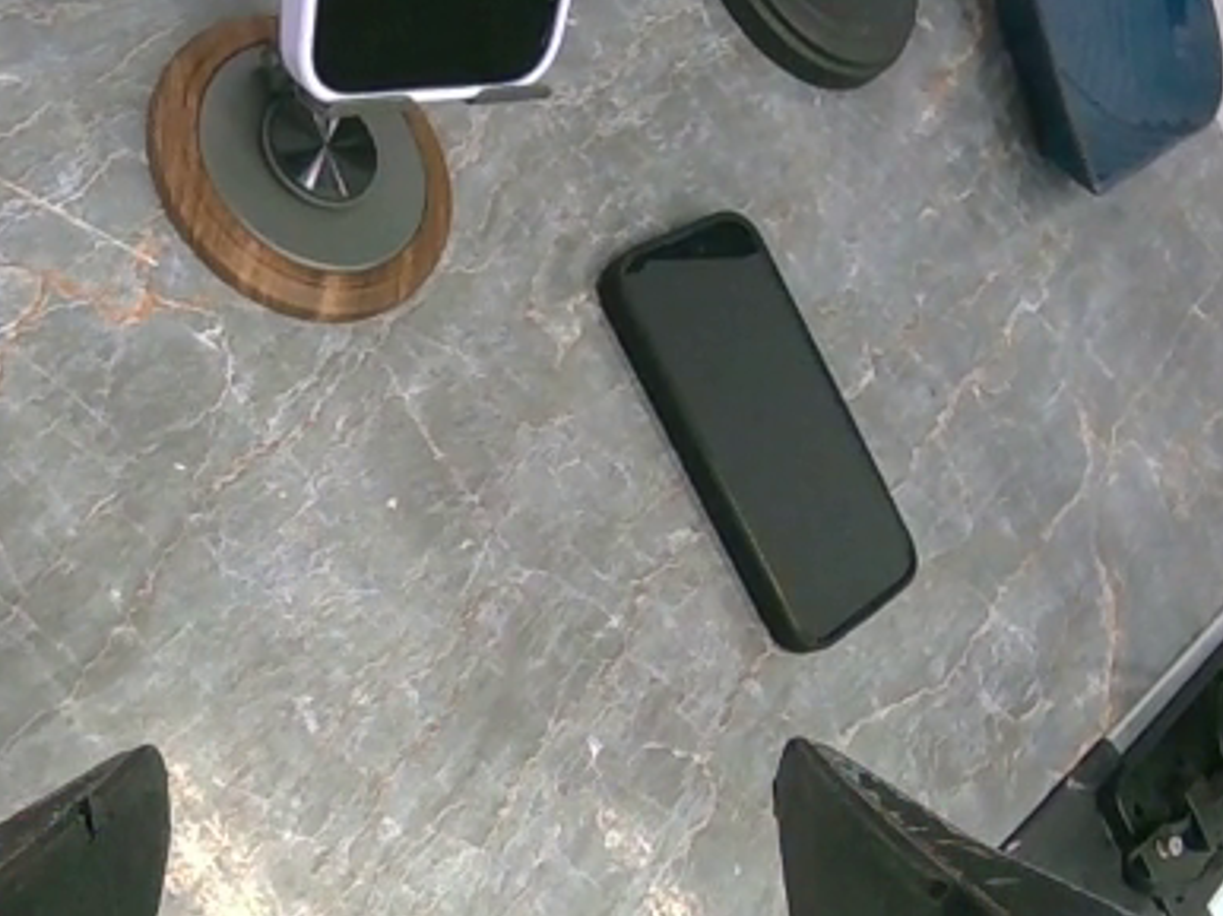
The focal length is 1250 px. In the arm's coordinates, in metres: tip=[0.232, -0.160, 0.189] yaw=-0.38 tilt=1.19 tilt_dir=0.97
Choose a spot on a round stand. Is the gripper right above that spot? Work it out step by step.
Round stand: at (321, 210)
Going straight down, the gripper lands at: (116, 850)
Offset right in the picture ≈ 0.041 m
Offset up in the picture ≈ 0.180 m
Picture right, in the arm's axes = (cos(yaw), sin(yaw)) = (cos(-0.38), sin(-0.38)) = (0.929, -0.371)
Picture up, in the arm's axes = (-sin(yaw), cos(yaw)) = (0.371, 0.929)
Move = offset right · picture right + offset up · picture up = 0.041 · (0.929, -0.371) + 0.180 · (0.371, 0.929) = (0.105, 0.152) m
Target = tip + move = (0.232, -0.160) + (0.105, 0.152) = (0.337, -0.008) m
Length of the move = √(0.105² + 0.152²) = 0.185 m
Lined up (within 0.02 m)? 0.185 ≥ 0.02, so no
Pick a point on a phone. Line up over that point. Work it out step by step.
Phone: at (701, 312)
Going straight down, the gripper lands at: (116, 850)
Offset right in the picture ≈ 0.180 m
Offset up in the picture ≈ 0.185 m
Picture right, in the arm's axes = (cos(yaw), sin(yaw)) = (cos(-0.38), sin(-0.38)) = (0.929, -0.371)
Picture up, in the arm's axes = (-sin(yaw), cos(yaw)) = (0.371, 0.929)
Move = offset right · picture right + offset up · picture up = 0.180 · (0.929, -0.371) + 0.185 · (0.371, 0.929) = (0.236, 0.105) m
Target = tip + move = (0.232, -0.160) + (0.236, 0.105) = (0.468, -0.055) m
Length of the move = √(0.236² + 0.105²) = 0.258 m
Already lined up (within 0.02 m)? 0.258 ≥ 0.02, so no
